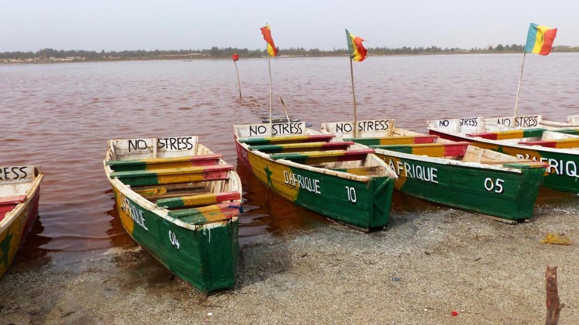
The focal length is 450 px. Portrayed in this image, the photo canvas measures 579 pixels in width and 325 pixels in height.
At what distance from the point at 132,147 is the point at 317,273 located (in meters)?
6.71

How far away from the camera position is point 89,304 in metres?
6.07

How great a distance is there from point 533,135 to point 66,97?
105ft

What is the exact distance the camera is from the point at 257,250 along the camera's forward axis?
7.87 meters

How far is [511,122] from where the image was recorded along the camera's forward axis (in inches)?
589

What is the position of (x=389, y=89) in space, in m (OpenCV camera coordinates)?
(8.39, -6.10, 38.01)

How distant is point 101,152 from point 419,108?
18.5 m

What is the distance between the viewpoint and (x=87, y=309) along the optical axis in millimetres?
5963

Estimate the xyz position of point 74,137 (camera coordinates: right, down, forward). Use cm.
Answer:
(-899, -105, 1866)

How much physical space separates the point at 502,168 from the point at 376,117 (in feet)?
51.5

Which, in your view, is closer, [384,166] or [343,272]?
[343,272]

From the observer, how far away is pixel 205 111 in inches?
1041

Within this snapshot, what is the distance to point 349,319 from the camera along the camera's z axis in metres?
5.59

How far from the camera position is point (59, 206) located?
10678 millimetres

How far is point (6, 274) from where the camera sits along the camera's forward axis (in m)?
7.00

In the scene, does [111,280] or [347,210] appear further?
[347,210]

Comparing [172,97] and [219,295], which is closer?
[219,295]

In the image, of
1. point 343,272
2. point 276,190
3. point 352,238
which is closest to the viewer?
point 343,272

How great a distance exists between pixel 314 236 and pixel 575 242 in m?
4.48

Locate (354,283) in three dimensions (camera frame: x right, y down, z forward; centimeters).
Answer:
(94, 175, 649)

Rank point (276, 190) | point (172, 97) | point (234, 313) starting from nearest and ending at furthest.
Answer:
1. point (234, 313)
2. point (276, 190)
3. point (172, 97)

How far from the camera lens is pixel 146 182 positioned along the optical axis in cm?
825

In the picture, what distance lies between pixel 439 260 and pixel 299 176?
3313mm
